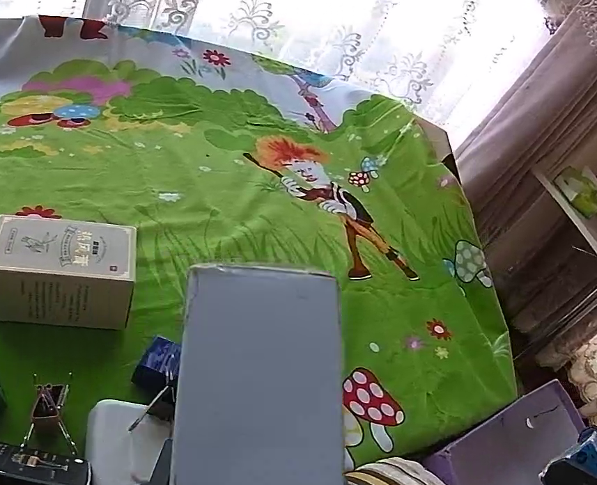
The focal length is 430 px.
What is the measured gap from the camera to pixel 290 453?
76mm

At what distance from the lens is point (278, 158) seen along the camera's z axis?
21.63 inches

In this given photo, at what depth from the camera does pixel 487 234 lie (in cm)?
124.6

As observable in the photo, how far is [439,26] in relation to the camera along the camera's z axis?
834mm

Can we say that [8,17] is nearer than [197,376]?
No

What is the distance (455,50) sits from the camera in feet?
2.970

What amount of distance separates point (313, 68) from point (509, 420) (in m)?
0.703

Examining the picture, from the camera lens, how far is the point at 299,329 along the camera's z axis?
0.091 metres

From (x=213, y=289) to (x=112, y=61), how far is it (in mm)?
570

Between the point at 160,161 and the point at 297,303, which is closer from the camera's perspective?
the point at 297,303

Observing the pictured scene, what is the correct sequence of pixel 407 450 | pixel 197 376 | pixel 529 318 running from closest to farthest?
pixel 197 376, pixel 407 450, pixel 529 318

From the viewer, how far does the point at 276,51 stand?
741mm

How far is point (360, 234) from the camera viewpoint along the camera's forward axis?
1.639 ft

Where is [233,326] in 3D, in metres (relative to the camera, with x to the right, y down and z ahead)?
(-0.014, 0.018, 0.088)

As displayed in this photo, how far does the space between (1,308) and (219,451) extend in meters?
0.225

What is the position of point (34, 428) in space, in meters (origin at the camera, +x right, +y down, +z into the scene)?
(-0.142, 0.094, 0.183)

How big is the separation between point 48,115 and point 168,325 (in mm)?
316

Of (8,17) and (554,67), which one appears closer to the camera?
(8,17)

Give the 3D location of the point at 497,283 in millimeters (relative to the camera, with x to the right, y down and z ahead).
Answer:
(869, 138, 1728)

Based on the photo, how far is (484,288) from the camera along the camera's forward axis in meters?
0.508

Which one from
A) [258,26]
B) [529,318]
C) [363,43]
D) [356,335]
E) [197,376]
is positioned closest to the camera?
[197,376]

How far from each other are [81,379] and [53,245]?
8.6 centimetres

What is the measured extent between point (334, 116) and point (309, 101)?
0.050m
